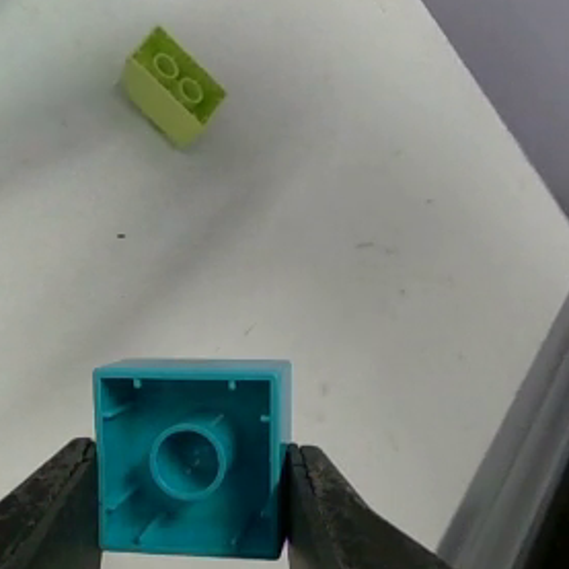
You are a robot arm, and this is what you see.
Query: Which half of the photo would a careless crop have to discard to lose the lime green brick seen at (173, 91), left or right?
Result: left
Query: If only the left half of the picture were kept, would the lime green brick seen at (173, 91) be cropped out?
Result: no
